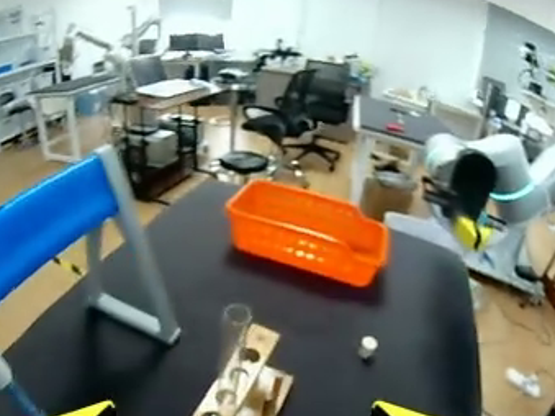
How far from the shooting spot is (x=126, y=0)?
474.4 centimetres

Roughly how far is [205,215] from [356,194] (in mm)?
1557

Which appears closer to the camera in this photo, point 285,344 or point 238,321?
point 238,321

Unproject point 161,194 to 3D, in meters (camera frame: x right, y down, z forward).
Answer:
(-0.819, -0.117, 2.389)

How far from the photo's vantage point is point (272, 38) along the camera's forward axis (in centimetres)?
501.4

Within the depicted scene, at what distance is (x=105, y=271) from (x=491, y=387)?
5.518 ft

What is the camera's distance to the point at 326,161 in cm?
335.9

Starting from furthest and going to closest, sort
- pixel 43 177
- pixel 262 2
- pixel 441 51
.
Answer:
pixel 262 2, pixel 441 51, pixel 43 177

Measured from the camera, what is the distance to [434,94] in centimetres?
454.4

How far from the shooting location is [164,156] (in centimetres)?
269.3

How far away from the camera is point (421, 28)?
419.7 centimetres

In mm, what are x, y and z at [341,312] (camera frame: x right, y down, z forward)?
(107, 167, 547)

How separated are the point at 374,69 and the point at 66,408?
523.0cm

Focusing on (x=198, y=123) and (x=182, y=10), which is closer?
(x=198, y=123)

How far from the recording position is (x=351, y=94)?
363.7 centimetres

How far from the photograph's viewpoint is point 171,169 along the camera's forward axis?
2.697 metres

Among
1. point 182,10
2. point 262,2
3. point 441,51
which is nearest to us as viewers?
point 441,51

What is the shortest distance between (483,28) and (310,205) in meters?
5.069

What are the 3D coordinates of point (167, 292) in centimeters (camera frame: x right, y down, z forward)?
(-17.7, 13.4, 53.1)

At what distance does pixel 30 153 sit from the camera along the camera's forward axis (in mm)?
3121

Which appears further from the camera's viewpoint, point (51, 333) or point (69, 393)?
point (51, 333)

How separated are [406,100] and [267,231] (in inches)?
124.57

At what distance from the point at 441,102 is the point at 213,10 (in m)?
3.746
